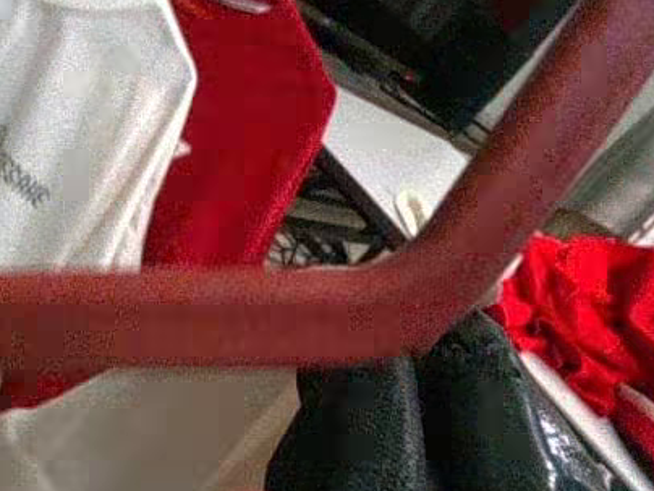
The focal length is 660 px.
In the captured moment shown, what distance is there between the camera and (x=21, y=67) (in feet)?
1.521

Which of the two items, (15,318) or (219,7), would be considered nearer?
(15,318)

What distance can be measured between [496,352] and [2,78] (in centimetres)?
47.7

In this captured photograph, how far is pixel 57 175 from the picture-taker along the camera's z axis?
49.8 cm

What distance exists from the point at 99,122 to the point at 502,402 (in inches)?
18.66

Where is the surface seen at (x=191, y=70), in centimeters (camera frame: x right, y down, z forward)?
(-9.7, -12.5, 48.2)

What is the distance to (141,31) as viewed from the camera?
0.469m

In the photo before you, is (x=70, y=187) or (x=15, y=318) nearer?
(x=15, y=318)

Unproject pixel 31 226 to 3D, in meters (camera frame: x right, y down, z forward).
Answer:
(-0.223, -0.014, 0.506)

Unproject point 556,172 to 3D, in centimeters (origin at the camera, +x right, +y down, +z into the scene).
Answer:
(2.2, -0.7, 6.1)

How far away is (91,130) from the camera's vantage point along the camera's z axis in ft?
1.606

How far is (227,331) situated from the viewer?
6.5 centimetres

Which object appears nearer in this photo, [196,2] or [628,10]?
[628,10]

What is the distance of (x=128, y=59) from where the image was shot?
47.5 cm

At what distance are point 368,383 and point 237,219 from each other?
1.778 feet

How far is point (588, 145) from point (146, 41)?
454 millimetres

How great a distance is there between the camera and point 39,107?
47.7 centimetres

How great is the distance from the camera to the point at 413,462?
0.063m

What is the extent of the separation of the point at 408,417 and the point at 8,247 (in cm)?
50.7

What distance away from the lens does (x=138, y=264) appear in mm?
550

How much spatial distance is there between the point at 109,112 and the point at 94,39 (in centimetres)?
5.0
